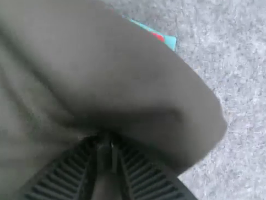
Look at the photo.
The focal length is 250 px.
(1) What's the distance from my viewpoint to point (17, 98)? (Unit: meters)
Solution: approx. 0.132m
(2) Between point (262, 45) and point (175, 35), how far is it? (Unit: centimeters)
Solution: approx. 9.2cm
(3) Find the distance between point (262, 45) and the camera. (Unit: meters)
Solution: approx. 0.231m
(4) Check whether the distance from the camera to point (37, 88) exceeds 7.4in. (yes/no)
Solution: no
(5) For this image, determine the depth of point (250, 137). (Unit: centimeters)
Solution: approx. 22.2cm
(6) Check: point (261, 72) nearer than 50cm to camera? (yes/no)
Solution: yes
